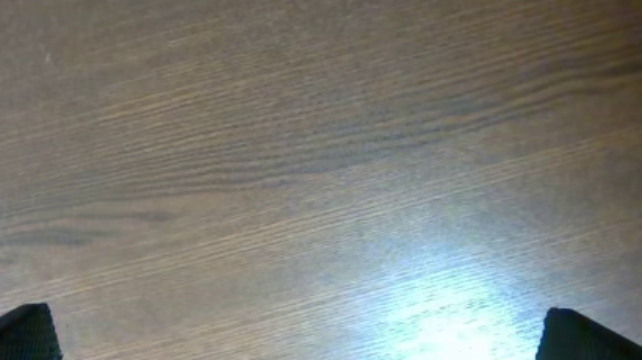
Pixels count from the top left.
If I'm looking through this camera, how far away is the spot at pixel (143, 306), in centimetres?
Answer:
30.3
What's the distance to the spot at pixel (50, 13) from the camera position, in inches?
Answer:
10.7
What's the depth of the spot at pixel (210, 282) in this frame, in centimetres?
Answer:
30.4
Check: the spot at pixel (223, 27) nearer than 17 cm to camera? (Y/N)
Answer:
N
